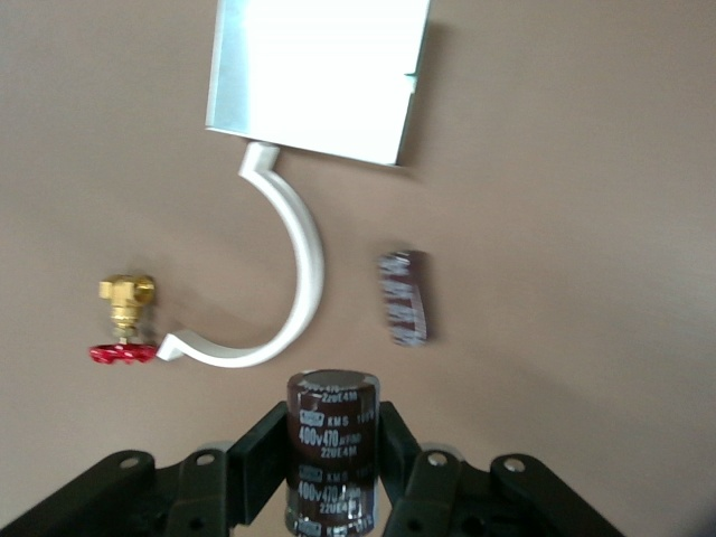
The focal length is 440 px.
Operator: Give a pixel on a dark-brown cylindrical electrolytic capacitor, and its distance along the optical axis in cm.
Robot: (332, 416), 12.8 cm
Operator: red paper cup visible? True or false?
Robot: false
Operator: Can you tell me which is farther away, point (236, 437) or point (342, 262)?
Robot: point (236, 437)
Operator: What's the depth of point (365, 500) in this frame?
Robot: It's 13.3 cm away.
